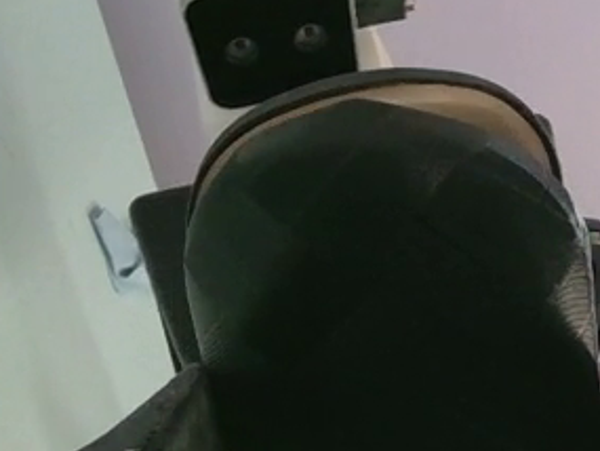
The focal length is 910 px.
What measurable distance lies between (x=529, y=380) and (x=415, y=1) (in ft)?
2.085

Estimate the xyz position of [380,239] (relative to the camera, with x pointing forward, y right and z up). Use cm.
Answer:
(11.7, 1.1, -0.2)

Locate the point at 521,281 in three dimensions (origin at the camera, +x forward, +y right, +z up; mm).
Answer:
(117, 29, -7)

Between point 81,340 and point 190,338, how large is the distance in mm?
357

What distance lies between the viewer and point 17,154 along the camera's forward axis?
1.744 ft

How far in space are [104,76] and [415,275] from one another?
59.3cm

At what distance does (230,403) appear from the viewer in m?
0.132

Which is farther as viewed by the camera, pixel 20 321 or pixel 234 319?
pixel 20 321

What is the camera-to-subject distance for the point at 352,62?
243 millimetres

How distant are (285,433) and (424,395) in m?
0.021

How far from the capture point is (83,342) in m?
0.557

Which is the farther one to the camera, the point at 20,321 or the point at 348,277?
the point at 20,321

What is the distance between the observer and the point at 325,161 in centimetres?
11.6

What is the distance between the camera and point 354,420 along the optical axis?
123mm

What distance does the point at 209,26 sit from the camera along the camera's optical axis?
8.93 inches

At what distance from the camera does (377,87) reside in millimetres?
134

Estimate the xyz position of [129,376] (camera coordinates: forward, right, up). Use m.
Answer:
(0.612, -0.110, -0.100)

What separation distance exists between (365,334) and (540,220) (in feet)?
0.090

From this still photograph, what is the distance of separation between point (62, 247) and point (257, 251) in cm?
45.8

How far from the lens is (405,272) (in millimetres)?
118
